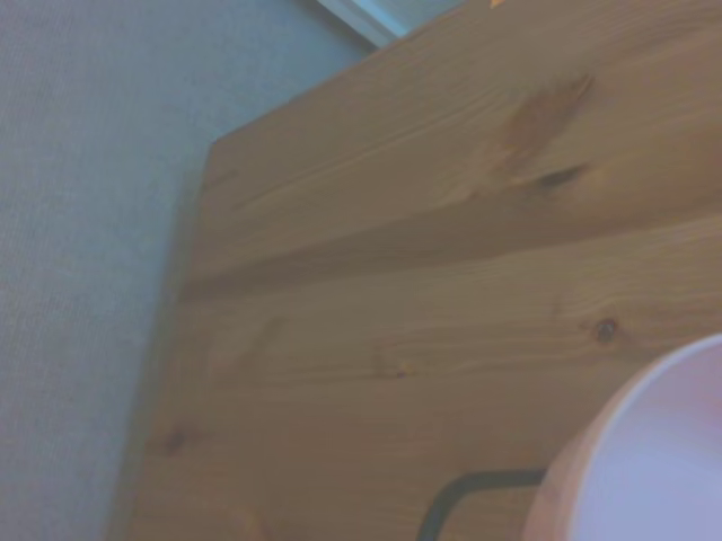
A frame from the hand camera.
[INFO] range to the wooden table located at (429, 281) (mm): 366
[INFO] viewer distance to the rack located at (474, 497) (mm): 306
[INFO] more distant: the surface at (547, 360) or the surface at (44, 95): surface at (44, 95)
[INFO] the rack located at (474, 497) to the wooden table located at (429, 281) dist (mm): 113
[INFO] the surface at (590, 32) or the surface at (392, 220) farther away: surface at (392, 220)
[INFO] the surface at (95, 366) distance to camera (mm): 617
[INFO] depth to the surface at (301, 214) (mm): 476
